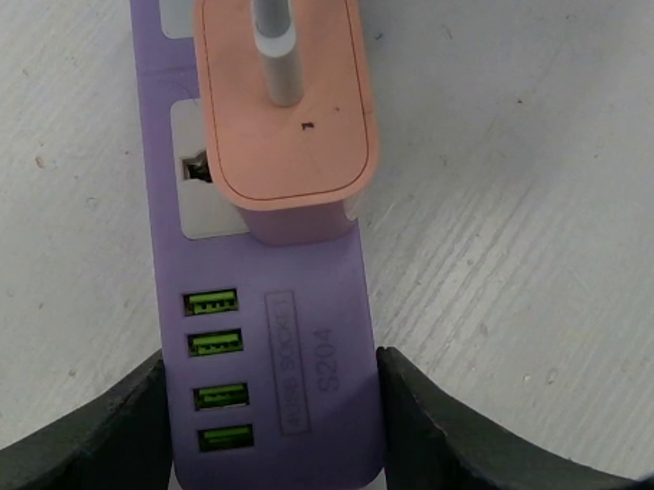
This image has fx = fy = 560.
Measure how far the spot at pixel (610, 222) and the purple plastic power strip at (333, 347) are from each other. roughly 4.2 inches
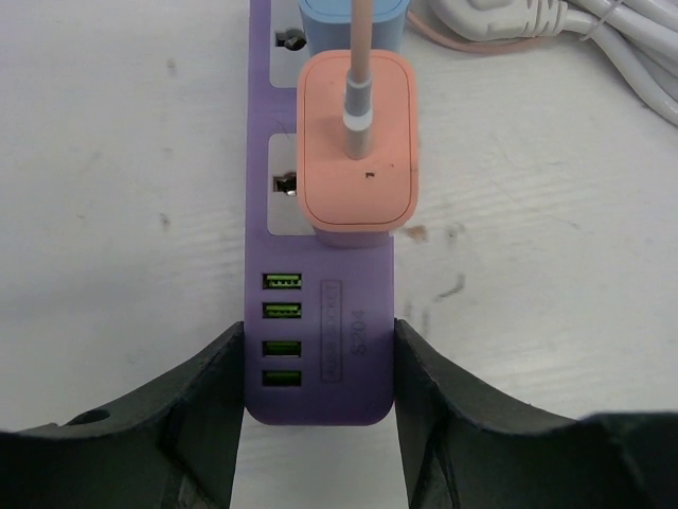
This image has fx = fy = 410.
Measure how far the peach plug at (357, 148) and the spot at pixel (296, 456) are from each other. roughly 5.3 inches
